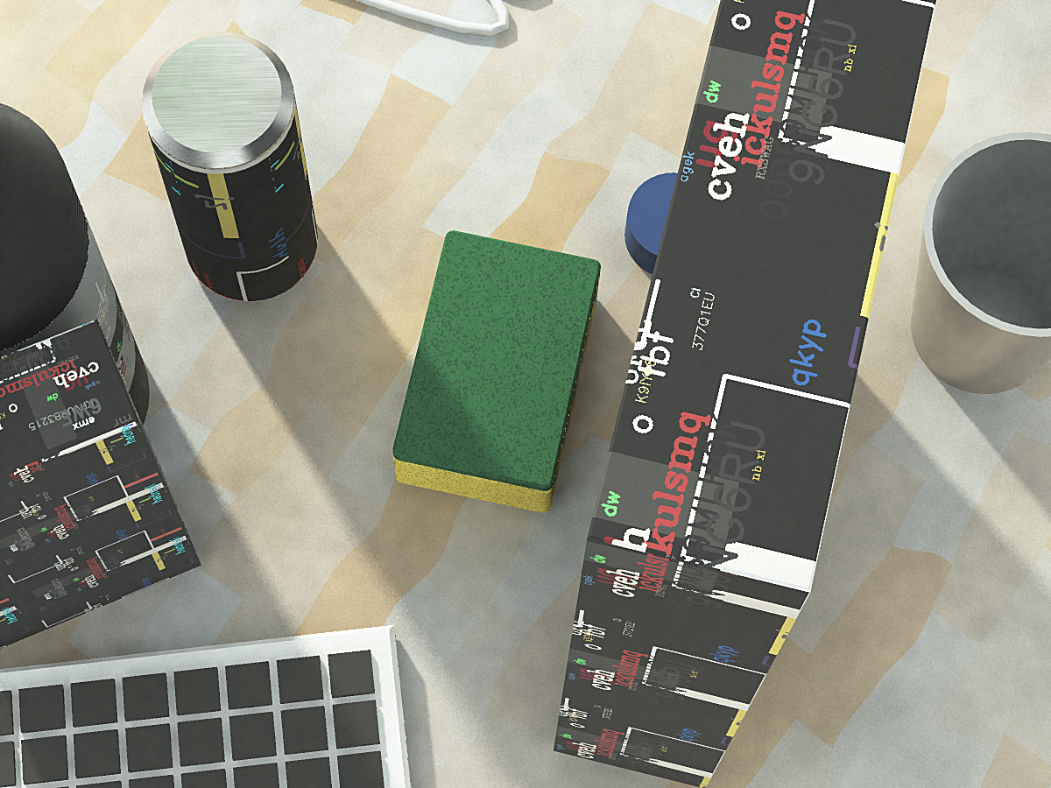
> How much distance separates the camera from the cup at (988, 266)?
934 mm
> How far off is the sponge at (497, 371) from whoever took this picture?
882 mm
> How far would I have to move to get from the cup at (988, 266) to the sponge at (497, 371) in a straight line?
208 mm
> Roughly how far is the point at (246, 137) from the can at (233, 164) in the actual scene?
10 mm
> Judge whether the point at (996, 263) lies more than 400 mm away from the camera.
yes
